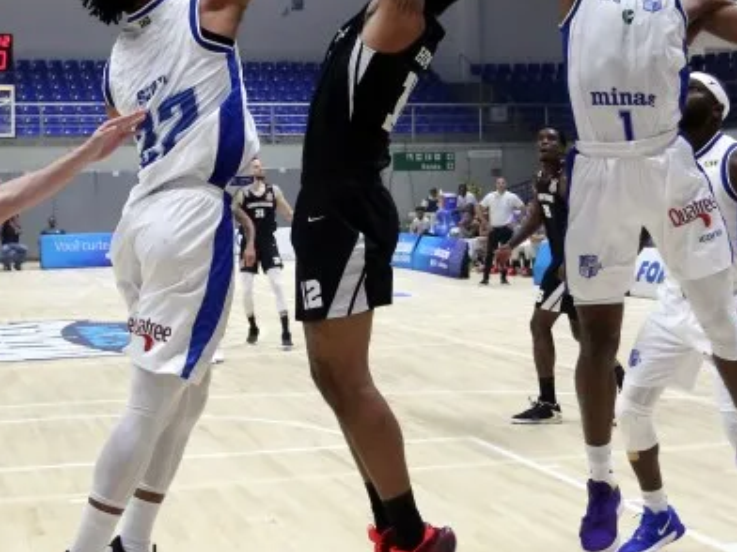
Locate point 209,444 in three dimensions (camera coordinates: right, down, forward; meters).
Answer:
(-1.03, 1.08, 8.31)

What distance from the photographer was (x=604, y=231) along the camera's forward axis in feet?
15.2

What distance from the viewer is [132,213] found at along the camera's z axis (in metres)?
4.04

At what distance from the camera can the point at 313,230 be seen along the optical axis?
4060 mm

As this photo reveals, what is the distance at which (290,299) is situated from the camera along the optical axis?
20.0 meters

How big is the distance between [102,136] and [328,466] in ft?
13.6

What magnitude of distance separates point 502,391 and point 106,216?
21.5 metres

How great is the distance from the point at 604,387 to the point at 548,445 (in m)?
3.12

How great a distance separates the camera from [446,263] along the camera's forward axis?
960 inches

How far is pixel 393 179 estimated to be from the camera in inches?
1208

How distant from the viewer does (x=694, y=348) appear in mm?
5382

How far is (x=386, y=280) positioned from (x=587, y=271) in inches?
38.0

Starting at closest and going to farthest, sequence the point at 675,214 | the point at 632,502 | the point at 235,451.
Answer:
the point at 675,214 < the point at 632,502 < the point at 235,451

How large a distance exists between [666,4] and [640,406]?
1658mm

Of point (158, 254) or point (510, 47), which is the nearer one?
point (158, 254)

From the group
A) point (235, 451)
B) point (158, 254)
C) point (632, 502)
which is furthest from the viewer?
point (235, 451)

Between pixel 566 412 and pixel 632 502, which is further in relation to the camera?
pixel 566 412

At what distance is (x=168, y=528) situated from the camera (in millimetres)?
6080

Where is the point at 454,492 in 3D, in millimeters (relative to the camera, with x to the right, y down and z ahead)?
(444, 1120, 6684)

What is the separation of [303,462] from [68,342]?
23.4ft

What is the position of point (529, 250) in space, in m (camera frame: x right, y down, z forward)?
(3.02, -0.49, 23.78)

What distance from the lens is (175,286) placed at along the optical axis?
12.8 ft

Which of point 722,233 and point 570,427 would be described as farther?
point 570,427
